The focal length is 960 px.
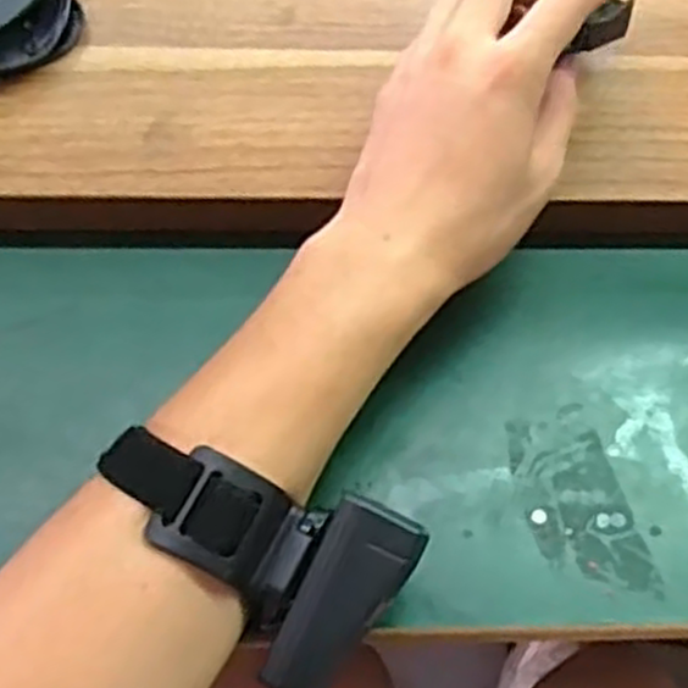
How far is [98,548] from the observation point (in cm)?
31.2

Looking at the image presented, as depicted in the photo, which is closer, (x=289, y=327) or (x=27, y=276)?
(x=289, y=327)

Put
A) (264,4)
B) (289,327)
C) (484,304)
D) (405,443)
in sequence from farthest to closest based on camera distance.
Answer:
(264,4), (484,304), (405,443), (289,327)

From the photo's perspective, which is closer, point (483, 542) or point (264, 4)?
point (483, 542)

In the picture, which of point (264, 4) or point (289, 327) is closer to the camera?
point (289, 327)

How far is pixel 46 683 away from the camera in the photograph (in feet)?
0.955

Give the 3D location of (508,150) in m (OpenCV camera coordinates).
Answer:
(0.063, -0.074, 0.359)

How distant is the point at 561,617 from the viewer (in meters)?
0.357

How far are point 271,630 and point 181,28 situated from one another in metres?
0.301

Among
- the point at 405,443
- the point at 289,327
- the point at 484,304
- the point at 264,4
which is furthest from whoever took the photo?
the point at 264,4

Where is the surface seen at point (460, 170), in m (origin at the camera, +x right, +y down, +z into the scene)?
(0.045, -0.066, 0.359)

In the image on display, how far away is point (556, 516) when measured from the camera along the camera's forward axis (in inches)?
14.84

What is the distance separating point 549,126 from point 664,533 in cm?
17.0

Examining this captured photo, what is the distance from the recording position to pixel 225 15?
19.11 inches

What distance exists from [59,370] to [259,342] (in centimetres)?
10.8

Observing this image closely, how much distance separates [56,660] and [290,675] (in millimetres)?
75

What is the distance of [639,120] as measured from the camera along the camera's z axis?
44.7 centimetres

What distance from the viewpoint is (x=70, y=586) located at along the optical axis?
0.305 meters

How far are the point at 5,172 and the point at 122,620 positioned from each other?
223mm

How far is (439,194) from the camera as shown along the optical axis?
14.10 inches

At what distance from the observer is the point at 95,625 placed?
0.300 metres

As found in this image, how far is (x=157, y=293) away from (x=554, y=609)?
20.9 cm

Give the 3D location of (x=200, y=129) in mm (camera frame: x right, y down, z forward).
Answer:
(-65, -99, 444)
